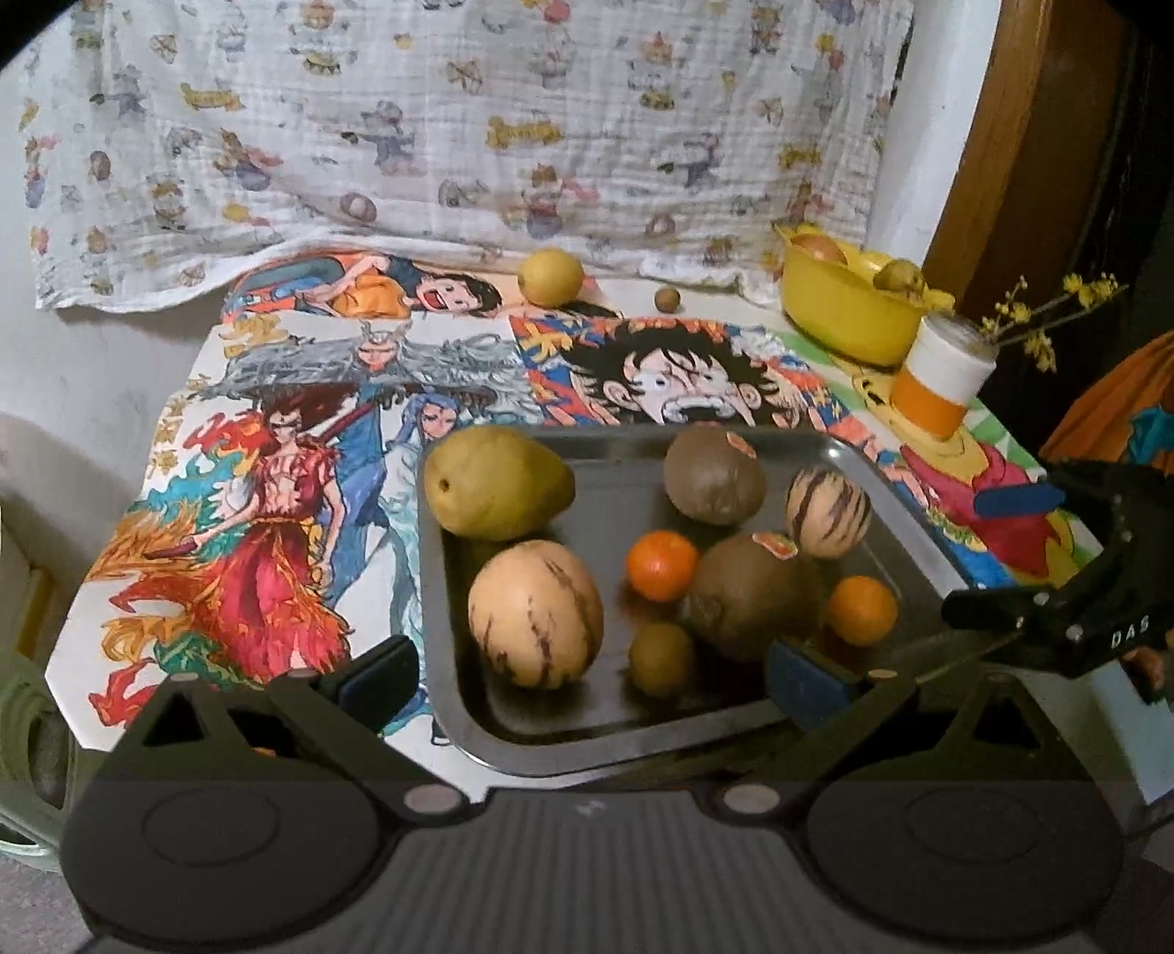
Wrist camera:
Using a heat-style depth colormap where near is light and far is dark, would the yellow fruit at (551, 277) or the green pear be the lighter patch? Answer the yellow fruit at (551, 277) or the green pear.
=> the green pear
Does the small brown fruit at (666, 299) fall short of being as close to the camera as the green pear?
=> yes
